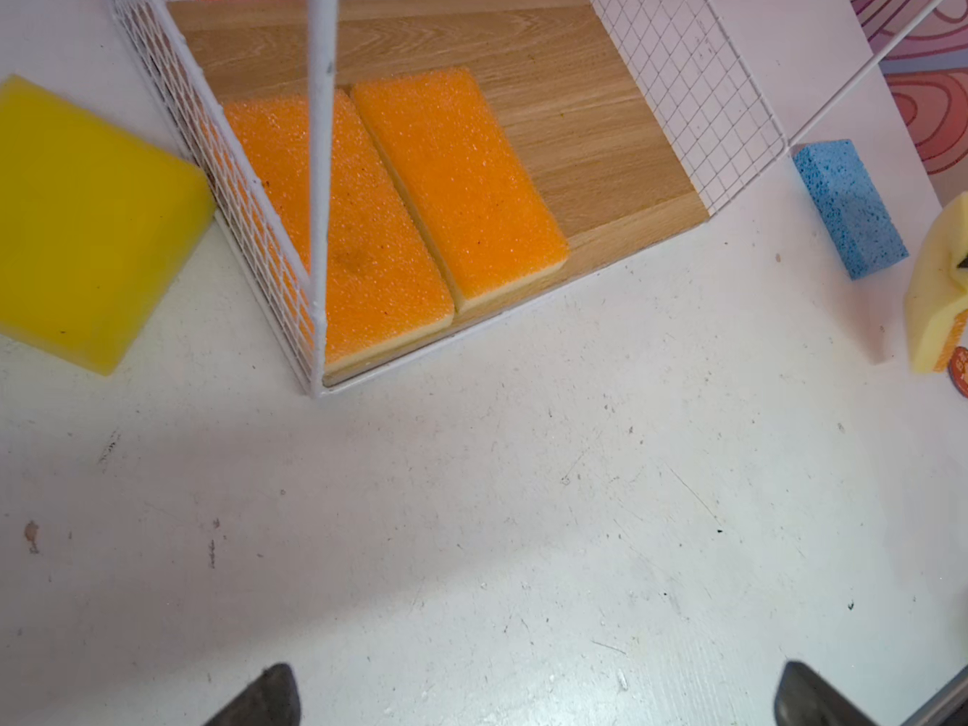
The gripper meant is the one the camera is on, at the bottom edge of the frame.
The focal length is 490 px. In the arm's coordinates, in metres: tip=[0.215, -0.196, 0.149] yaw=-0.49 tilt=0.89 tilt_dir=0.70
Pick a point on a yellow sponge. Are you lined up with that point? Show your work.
Yellow sponge: pixel (40, 227)
Spot straight below the gripper: (398, 645)
Gap right in the picture ≈ -0.146 m
Gap up in the picture ≈ 0.138 m
Picture right, in the arm's axes = (cos(yaw), sin(yaw)) = (cos(-0.49), sin(-0.49)) = (0.882, -0.471)
Picture up, in the arm's axes = (-sin(yaw), cos(yaw)) = (0.471, 0.882)
Move = gap right × picture right + gap up × picture up = -0.146 × (0.882, -0.471) + 0.138 × (0.471, 0.882) = (-0.064, 0.190) m
Goal = tip + move = (0.215, -0.196) + (-0.064, 0.190) = (0.151, -0.006) m
Length of the move = √((-0.064)² + 0.190²) = 0.200 m
Lined up (within 0.02 m)? 0.200 ≥ 0.02, so no
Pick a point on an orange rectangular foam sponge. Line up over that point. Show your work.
Orange rectangular foam sponge: pixel (495, 239)
Spot straight below the gripper: (398, 645)
Gap right in the picture ≈ 0.027 m
Gap up in the picture ≈ 0.180 m
Picture right, in the arm's axes = (cos(yaw), sin(yaw)) = (cos(-0.49), sin(-0.49)) = (0.882, -0.471)
Picture up, in the arm's axes = (-sin(yaw), cos(yaw)) = (0.471, 0.882)
Move = gap right × picture right + gap up × picture up = 0.027 × (0.882, -0.471) + 0.180 × (0.471, 0.882) = (0.109, 0.146) m
Goal = tip + move = (0.215, -0.196) + (0.109, 0.146) = (0.324, -0.050) m
Length of the move = √(0.109² + 0.146²) = 0.182 m
Lined up already (within 0.02 m)? 0.182 ≥ 0.02, so no
